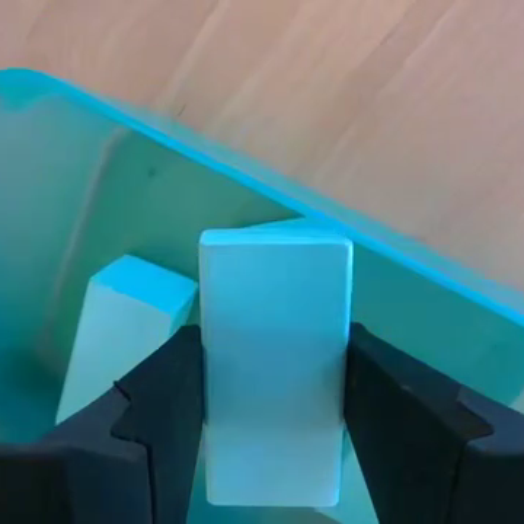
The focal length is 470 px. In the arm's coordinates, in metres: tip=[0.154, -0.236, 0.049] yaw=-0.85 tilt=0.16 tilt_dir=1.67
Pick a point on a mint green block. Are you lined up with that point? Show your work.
Mint green block: pixel (277, 291)
Where the gripper would land: (264, 348)
Gap right in the picture ≈ 0.002 m
Gap up in the picture ≈ 0.019 m
Picture right, in the arm's axes = (cos(yaw), sin(yaw)) = (cos(-0.85), sin(-0.85)) = (0.660, -0.751)
Picture up, in the arm's axes = (-sin(yaw), cos(yaw)) = (0.751, 0.660)
Move = gap right × picture right + gap up × picture up = 0.002 × (0.660, -0.751) + 0.019 × (0.751, 0.660) = (0.016, 0.011) m
Goal = tip + move = (0.154, -0.236) + (0.016, 0.011) = (0.170, -0.225) m
Distance to move = √(0.016² + 0.011²) = 0.019 m
Lined up (within 0.02 m)? 0.019 < 0.02, so yes
